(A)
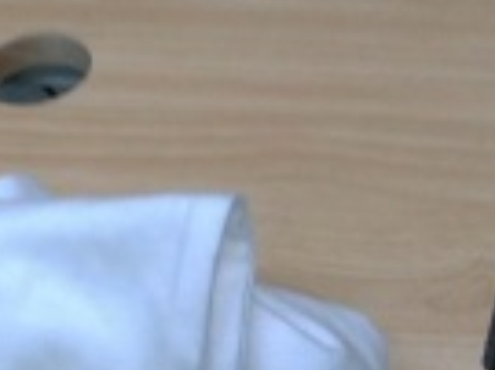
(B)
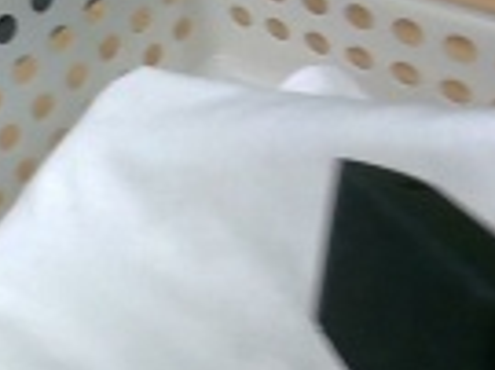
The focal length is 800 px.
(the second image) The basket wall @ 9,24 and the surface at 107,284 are 83 mm apart.
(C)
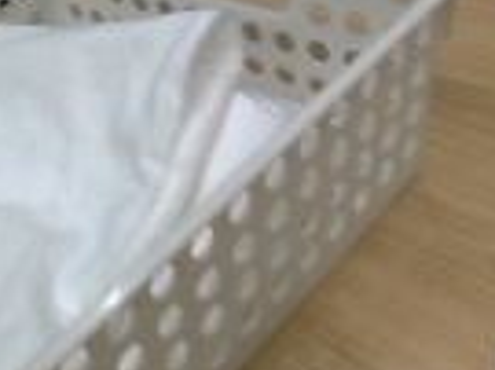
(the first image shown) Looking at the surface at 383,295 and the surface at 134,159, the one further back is the surface at 134,159.
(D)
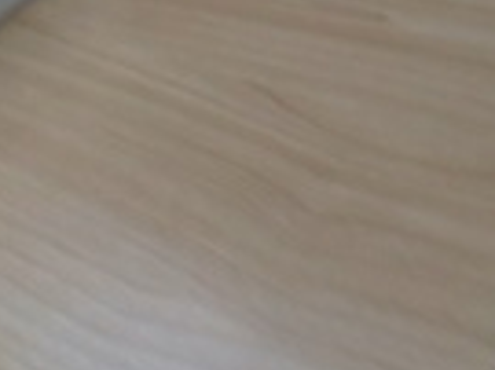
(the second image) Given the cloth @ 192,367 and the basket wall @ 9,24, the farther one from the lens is the basket wall.
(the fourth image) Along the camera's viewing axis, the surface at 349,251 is 237 mm out.
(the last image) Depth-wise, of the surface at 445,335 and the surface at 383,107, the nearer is the surface at 445,335.
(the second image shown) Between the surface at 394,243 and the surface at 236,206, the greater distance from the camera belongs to the surface at 236,206.
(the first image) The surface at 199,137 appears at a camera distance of 301 mm.
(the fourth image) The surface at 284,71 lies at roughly 302 mm from the camera.
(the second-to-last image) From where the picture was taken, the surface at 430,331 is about 259 mm away.
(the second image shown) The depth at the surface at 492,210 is 162 mm.
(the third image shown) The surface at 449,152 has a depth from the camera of 319 mm.
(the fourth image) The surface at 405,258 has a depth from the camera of 235 mm.
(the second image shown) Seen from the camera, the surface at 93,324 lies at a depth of 190 mm.
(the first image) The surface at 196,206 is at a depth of 183 mm.
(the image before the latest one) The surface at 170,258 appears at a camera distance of 186 mm.
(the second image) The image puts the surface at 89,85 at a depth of 252 mm.
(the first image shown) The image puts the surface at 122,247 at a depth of 185 mm.
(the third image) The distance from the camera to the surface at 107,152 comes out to 263 mm.
